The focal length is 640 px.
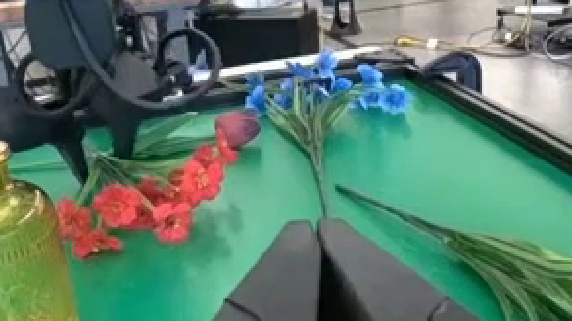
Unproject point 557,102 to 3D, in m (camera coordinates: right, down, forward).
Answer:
(1.247, -0.269, 3.013)

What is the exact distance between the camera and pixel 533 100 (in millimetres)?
3068

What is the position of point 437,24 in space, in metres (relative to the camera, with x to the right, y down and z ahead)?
(1.058, -0.961, 4.526)

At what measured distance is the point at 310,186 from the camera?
54.4cm

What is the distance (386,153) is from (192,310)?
266 mm

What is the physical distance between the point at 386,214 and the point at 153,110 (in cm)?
19.8

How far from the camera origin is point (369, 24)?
4729 mm

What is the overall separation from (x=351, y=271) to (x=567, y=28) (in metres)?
4.115

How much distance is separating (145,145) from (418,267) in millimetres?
323

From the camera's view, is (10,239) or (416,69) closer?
(10,239)

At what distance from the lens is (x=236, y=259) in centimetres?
45.0

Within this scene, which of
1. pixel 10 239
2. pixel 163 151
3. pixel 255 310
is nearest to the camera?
pixel 255 310

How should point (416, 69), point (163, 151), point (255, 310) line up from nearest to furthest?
point (255, 310) → point (163, 151) → point (416, 69)

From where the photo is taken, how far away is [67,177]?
607 millimetres

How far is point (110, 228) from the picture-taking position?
50.0 centimetres

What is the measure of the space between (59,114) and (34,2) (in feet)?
0.340

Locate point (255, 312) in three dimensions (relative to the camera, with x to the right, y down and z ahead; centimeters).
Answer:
(-0.4, 1.7, 7.1)

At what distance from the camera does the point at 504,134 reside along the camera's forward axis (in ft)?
2.006

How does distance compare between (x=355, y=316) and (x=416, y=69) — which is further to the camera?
(x=416, y=69)

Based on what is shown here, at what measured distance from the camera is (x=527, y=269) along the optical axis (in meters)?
0.388

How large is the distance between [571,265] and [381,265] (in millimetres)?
332

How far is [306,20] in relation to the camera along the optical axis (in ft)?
8.922

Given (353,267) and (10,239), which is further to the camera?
(10,239)
